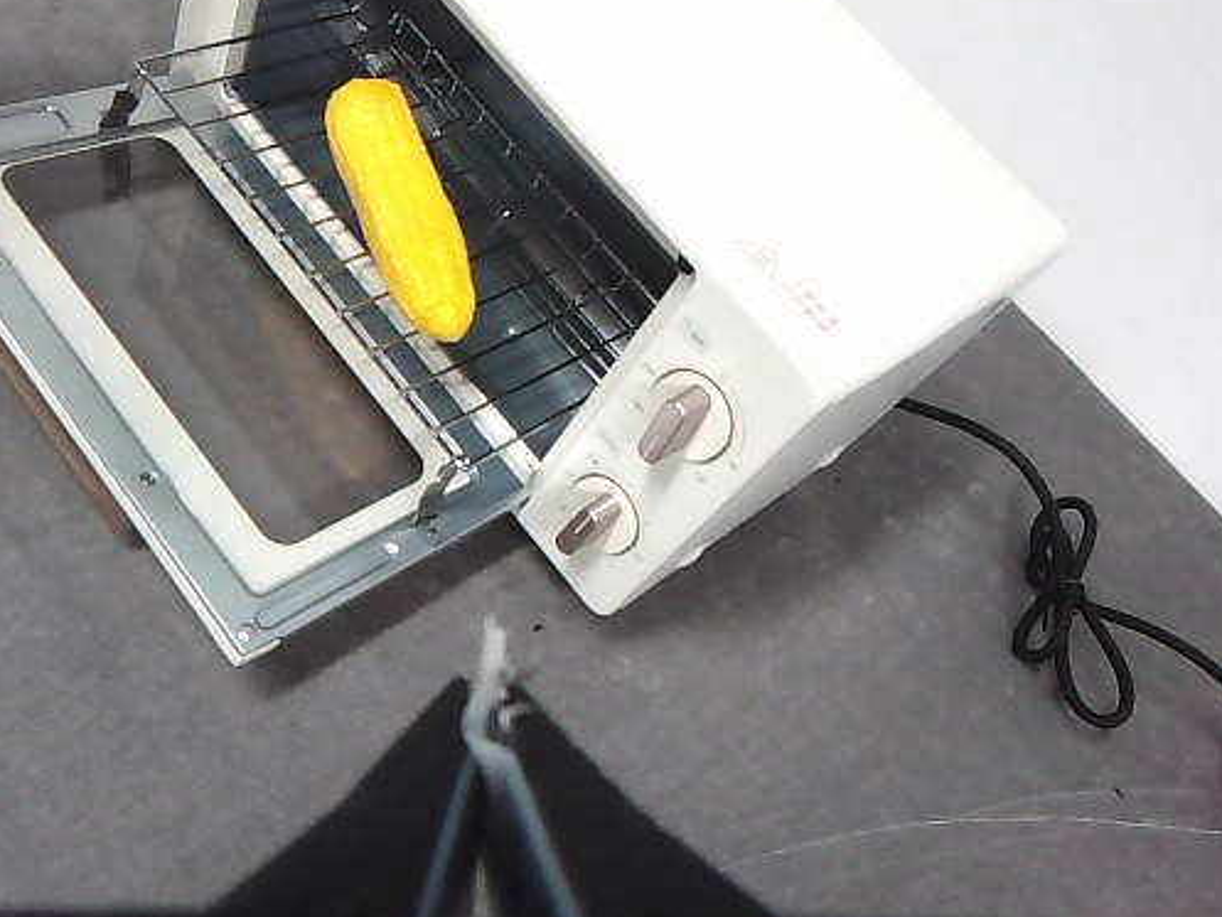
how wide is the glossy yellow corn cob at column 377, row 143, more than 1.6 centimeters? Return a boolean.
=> True
